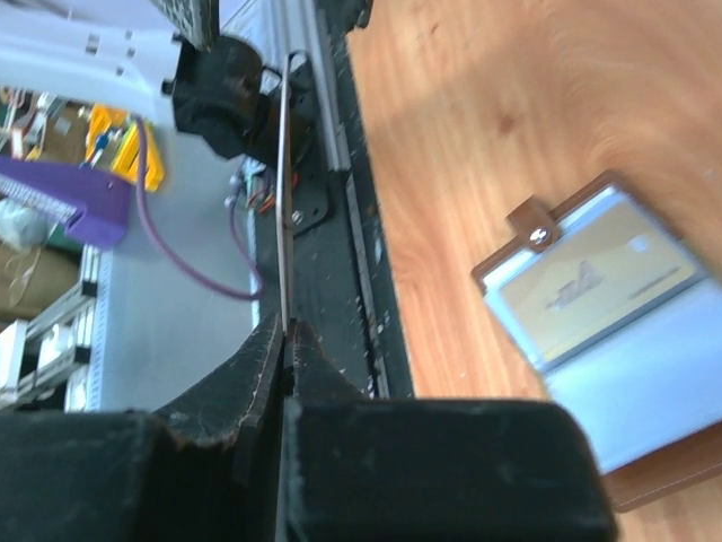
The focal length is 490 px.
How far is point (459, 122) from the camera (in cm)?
37.2
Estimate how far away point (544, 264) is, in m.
0.288
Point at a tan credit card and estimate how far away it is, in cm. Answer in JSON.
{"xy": [618, 262], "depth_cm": 26.0}
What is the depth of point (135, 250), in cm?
73.4
